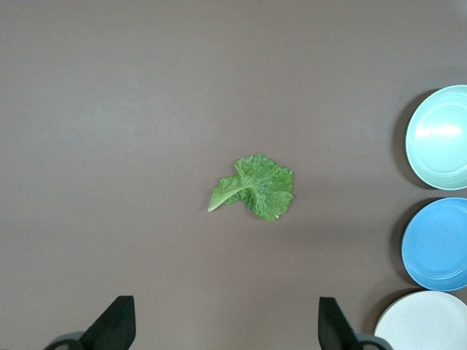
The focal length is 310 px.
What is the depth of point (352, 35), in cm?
57.9
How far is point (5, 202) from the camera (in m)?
0.596
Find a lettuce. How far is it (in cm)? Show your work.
Location: (256, 186)
Edge pixels: (219, 180), (293, 192)
Size in the image = sqrt((293 - 219)^2 + (192 - 180)^2) = 75 px
Real size ≈ 14.4 cm
Depth = focal length * real size / size in the image = 310 * 14.4 / 75 = 59.5 cm
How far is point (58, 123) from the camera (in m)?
0.579
